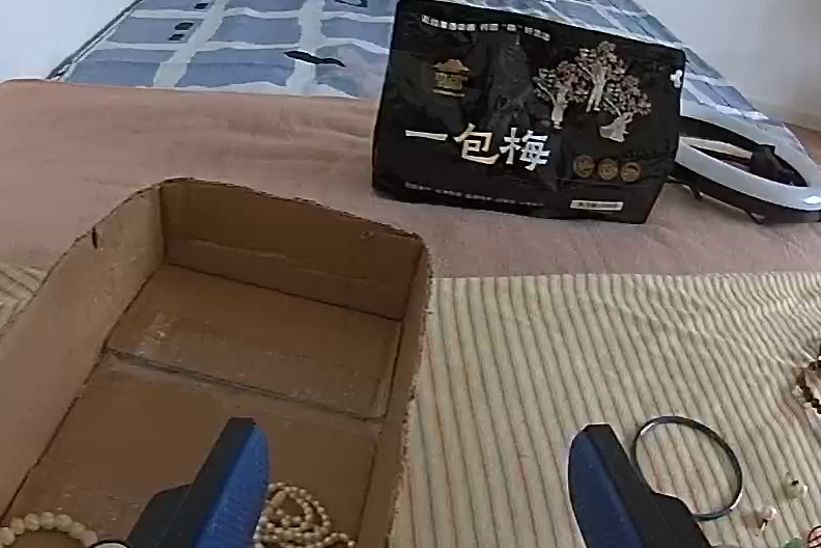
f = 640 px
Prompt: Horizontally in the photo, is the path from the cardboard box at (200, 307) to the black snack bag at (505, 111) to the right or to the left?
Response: right

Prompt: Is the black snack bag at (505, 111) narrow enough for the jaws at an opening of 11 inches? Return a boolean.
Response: True

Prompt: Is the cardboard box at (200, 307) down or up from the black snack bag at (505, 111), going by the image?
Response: down

